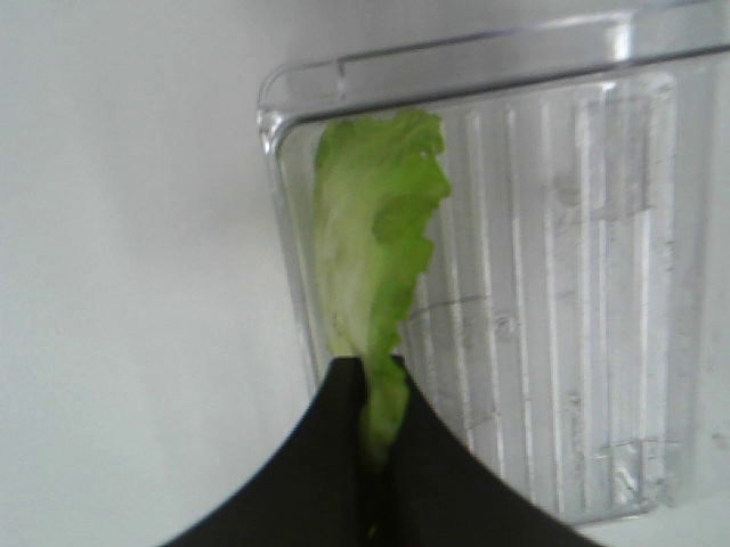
(1) Depth to the tray at (546, 286), please. I need it in cm.
Solution: 20.0 cm.
(2) please estimate depth for the surface at (545, 72)
I need it in cm.
Solution: 17.8 cm.
(3) Which is nearer to the camera, would you say: the surface at (488, 506) or the surface at (226, 258)?
Solution: The surface at (488, 506).
